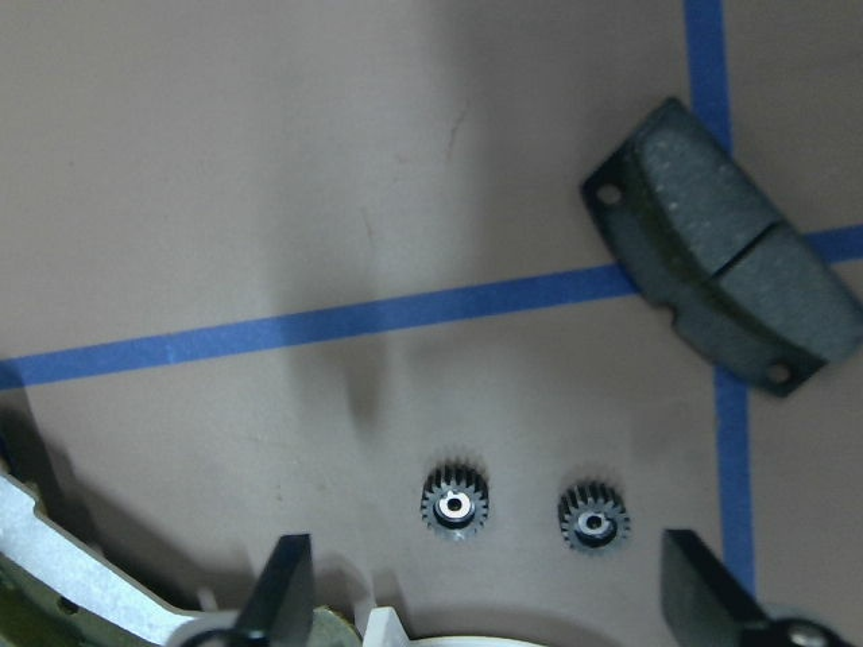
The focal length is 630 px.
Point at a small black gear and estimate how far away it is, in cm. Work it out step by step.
Position in the image: (453, 506)
Endpoints: (455, 464), (455, 539)
Apparent span = 539 − 464 = 75 px
True span ≈ 2.6 cm
Depth = focal length × true span / apparent span = 630 × 2.6 / 75 = 21.8 cm
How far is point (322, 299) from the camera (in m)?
0.193
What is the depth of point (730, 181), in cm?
16.6
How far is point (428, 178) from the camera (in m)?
0.182
